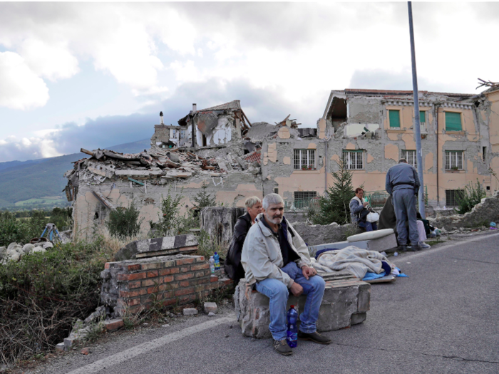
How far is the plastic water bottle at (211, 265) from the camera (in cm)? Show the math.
Endpoints: (211, 255), (211, 273)
Physical size: about 30.9 cm
Size in the image = 273 - 255 = 18 px
Focal length: about 360 px
Distance from the camera = focal length * physical size / size in the image = 360 * 30.9 / 18 = 618.0 cm
